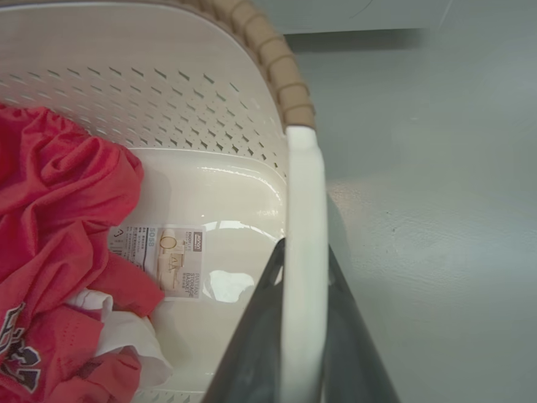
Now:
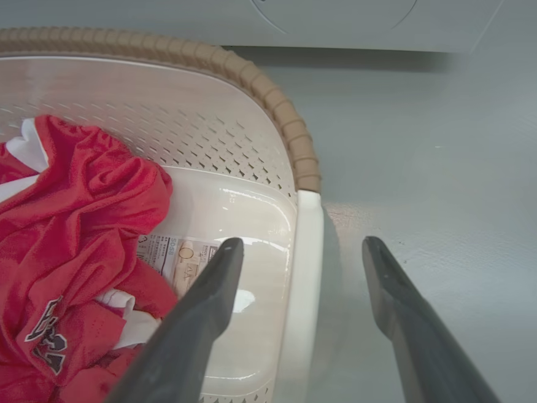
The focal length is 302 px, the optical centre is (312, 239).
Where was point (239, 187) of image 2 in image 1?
[219, 163]
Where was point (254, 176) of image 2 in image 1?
[234, 148]
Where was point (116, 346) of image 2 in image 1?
[97, 352]
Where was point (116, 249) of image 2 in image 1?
[82, 244]
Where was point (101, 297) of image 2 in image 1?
[73, 299]
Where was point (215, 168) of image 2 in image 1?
[189, 143]
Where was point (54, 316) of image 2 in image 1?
[19, 327]
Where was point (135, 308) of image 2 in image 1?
[115, 308]
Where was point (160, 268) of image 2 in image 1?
[141, 262]
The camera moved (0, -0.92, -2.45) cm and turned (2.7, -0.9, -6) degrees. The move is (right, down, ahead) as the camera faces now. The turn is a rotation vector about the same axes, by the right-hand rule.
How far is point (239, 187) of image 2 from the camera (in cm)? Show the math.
Same point in image 1: (219, 163)
Lens distortion: small
Without the rotation = (219, 163) rotated by (-2.7, 0.9, 6) degrees = (233, 169)
Disparity in y = 169 − 187 = -18 px
Pixels from centre = 169 − 239 = -70 px
Depth = (focal length × move down − pixels from centre × move ahead) ÷ disparity = (302 × (-0.92) − (-70) × (-2.45)) ÷ (-18) = (-277.84 − 171.5) ÷ (-18) = -449.34 ÷ (-18) = 25.0 cm
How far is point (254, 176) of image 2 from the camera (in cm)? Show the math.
Same point in image 1: (234, 148)
Lens distortion: small
Without the rotation = (234, 148) rotated by (-2.7, 0.9, 6) degrees = (249, 156)
Disparity in y = 156 − 176 = -20 px
Pixels from centre = 156 − 239 = -83 px
Depth = (focal length × move down − pixels from centre × move ahead) ÷ disparity = (302 × (-0.92) − (-83) × (-2.45)) ÷ (-20) = (-277.84 − 203.35) ÷ (-20) = -481.19 ÷ (-20) = 24.1 cm
